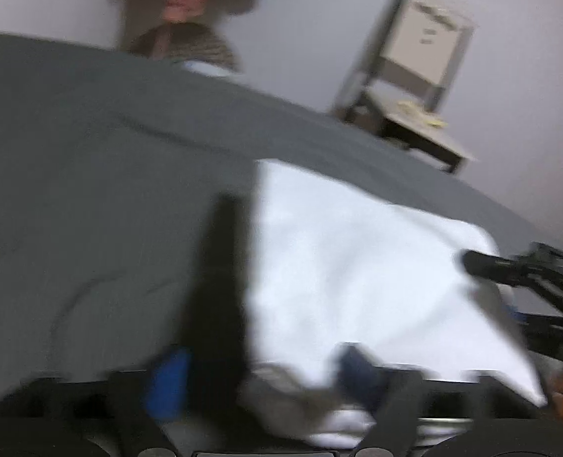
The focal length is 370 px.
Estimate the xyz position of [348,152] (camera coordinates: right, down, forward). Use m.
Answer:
(0.088, -0.101, 0.471)

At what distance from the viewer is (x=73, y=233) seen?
19.7cm

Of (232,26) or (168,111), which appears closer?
(168,111)

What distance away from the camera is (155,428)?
6.5 centimetres

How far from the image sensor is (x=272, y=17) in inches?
53.57

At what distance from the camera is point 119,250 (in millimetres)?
204

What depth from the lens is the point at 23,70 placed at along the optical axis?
1.104ft

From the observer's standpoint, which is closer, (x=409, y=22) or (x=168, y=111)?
(x=168, y=111)

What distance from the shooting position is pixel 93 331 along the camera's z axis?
158 millimetres

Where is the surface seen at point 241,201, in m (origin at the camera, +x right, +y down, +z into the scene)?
(-0.032, -0.022, 0.291)

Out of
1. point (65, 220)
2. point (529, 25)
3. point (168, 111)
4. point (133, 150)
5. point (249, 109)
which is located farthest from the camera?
point (529, 25)

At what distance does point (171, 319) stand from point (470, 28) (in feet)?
5.90

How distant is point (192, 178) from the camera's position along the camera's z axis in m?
0.29

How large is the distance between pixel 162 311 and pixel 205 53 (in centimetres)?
148.1

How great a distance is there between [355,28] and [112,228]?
152.4 centimetres

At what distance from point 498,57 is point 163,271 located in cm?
187.5

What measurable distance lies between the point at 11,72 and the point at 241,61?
1.28 m

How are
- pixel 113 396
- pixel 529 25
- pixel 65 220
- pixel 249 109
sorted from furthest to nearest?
1. pixel 529 25
2. pixel 249 109
3. pixel 65 220
4. pixel 113 396

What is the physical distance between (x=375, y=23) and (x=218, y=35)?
67.7 centimetres

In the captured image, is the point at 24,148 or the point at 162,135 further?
the point at 162,135

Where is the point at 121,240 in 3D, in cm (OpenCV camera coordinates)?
(-9.8, 0.7, 21.1)

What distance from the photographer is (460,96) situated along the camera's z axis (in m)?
1.53

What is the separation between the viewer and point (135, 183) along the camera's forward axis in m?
0.26
